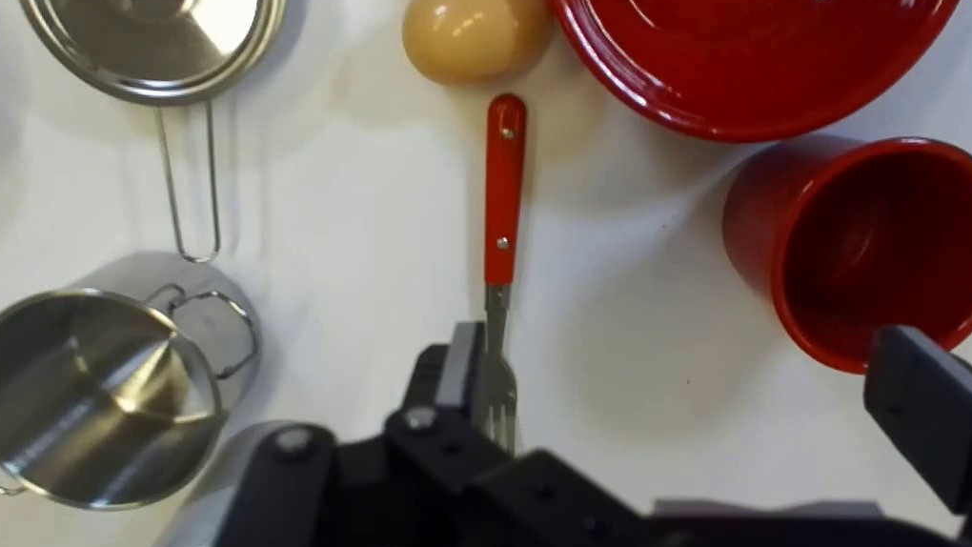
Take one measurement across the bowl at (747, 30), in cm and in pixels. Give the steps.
Real size: about 14.0 cm
Edges: (565, 34), (938, 34)
Size in pixels = 938 - 565 = 373 px
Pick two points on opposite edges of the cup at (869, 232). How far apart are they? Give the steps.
Real size: about 8.5 cm
Edges: (864, 371), (873, 143)
Size in pixels = sqrt((873 - 864)^2 + (371 - 143)^2) = 228 px
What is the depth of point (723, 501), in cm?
38.2
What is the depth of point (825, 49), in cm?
29.5
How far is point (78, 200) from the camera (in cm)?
32.1
